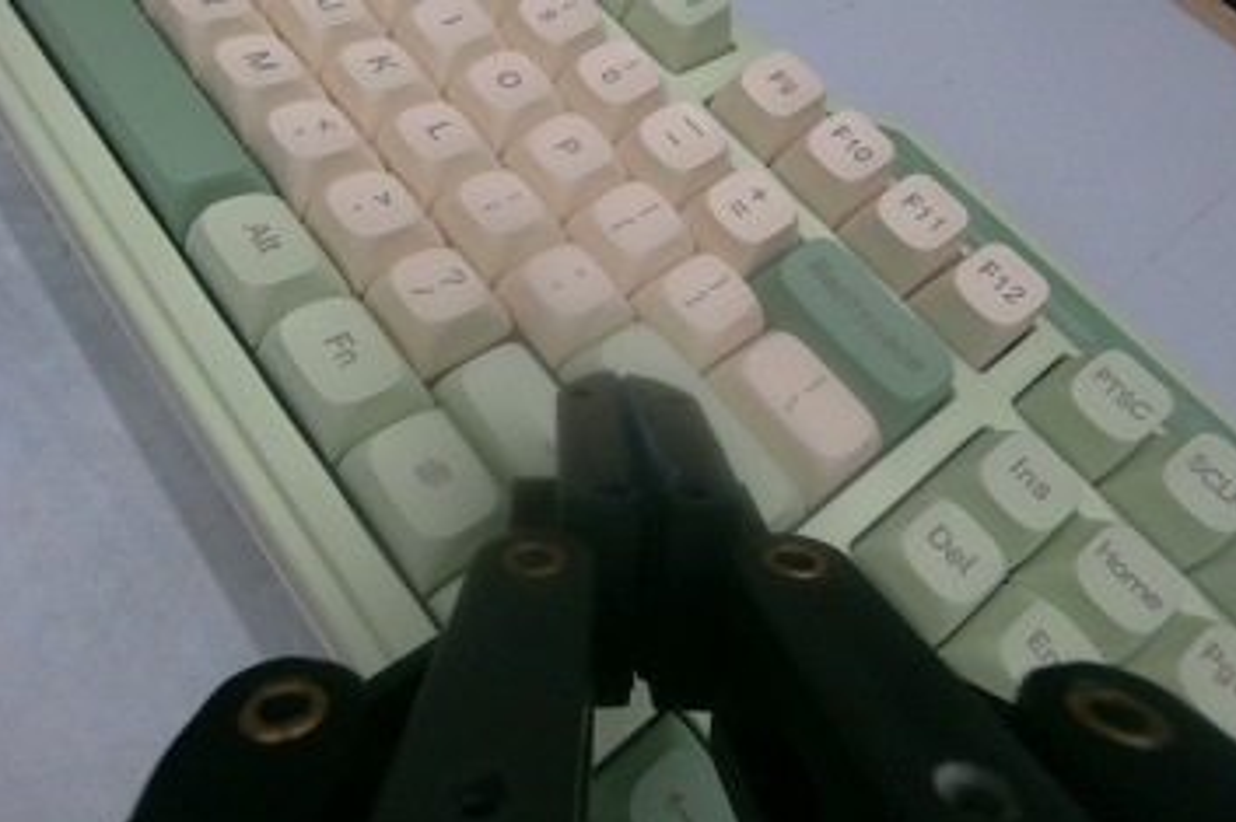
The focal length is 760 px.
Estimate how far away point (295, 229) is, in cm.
12.0
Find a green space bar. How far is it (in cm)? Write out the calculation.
Location: (187, 162)
Edge pixels: (96, 128), (180, 70)
Apparent span = √((180 - 96)² + (128 - 70)²) = 102 px
Physical span ≈ 1.7 cm
Depth = focal length × physical span / apparent span = 760 × 1.7 / 102 = 12.7 cm
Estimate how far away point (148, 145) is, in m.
0.122
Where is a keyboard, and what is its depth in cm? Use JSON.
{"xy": [418, 208], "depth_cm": 12.6}
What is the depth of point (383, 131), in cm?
13.4
